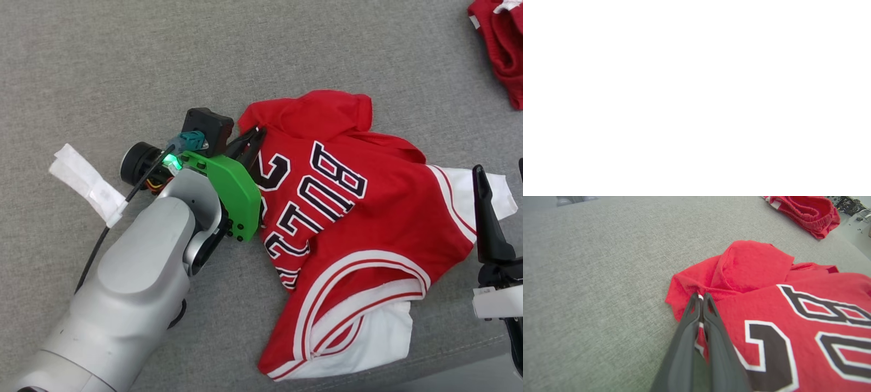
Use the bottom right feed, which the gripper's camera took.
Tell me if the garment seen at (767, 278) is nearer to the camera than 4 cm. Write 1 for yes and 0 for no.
0
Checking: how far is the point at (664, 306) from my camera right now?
10.6 cm.
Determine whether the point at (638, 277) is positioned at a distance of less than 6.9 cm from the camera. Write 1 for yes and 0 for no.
0
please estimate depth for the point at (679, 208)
19.2 cm.
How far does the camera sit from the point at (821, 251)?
22.4 cm.
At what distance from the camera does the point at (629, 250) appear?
12.9 cm.
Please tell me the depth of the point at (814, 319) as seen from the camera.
8.3 cm.
